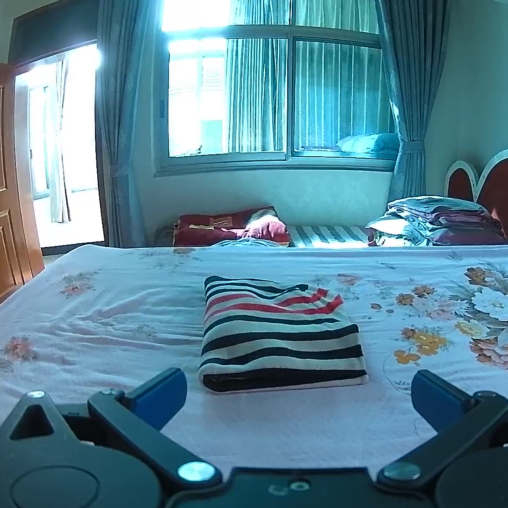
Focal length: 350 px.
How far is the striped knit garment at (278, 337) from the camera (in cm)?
48.8
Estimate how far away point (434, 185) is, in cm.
232.8
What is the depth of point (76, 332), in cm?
50.2
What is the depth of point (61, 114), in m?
2.885
